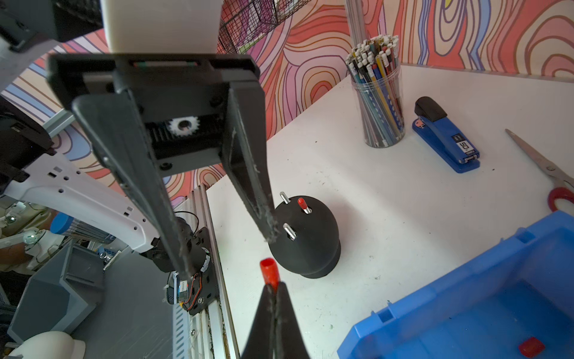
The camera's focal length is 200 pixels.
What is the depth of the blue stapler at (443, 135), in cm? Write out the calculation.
True size ≈ 14.9 cm
Opposite edges: (415, 105), (473, 168)
Size in pixels = √((473 - 415)² + (168 - 105)²) = 86 px
Depth = focal length · true size / size in pixels = 200 · 14.9 / 86 = 34.7 cm
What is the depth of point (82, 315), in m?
0.521
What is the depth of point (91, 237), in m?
0.634
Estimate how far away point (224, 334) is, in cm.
36.1
